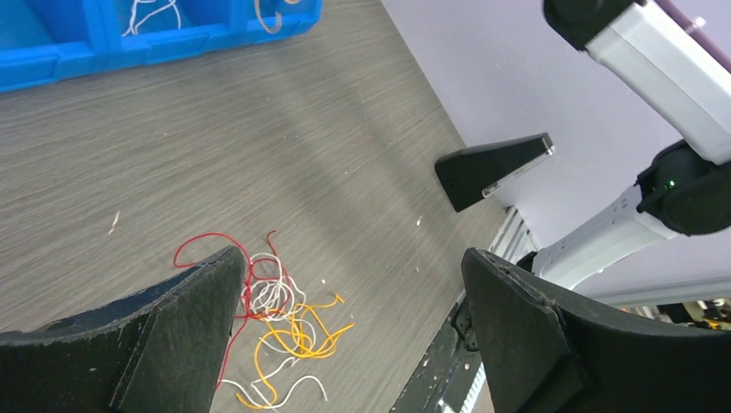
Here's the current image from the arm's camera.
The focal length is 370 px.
To line the gripper up with the blue three-part bin at column 65, row 56, it needs to move 25.5 cm left.
For the fingertips to be even with the blue three-part bin at column 65, row 56, the arm must advance 22.3 cm.
